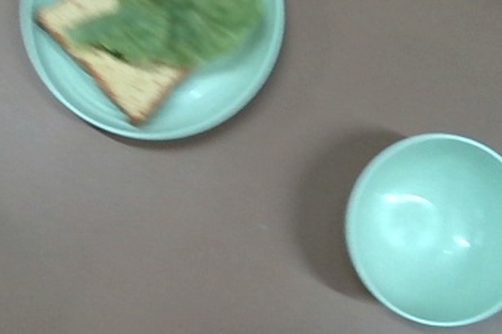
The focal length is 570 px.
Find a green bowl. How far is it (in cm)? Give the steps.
Position in the image: (442, 218)
Endpoints: (442, 134), (442, 324)
Size in the image = 324 − 134 = 190 px
Actual size ≈ 14.0 cm
Depth = focal length × actual size / size in the image = 570 × 14.0 / 190 = 42.0 cm
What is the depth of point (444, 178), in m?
0.432
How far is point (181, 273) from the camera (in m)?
0.443
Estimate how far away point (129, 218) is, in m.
0.446
